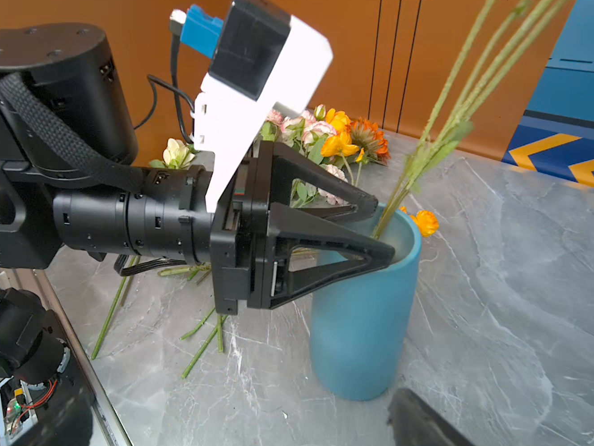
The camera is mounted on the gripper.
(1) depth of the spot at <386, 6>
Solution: Depth: 0.621 meters.
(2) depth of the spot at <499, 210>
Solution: Depth: 0.551 meters.
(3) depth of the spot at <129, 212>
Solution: Depth: 0.163 meters.
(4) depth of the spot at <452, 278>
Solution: Depth: 0.469 meters.
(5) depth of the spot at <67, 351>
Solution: Depth: 0.394 meters.
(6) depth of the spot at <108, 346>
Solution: Depth: 0.413 meters.
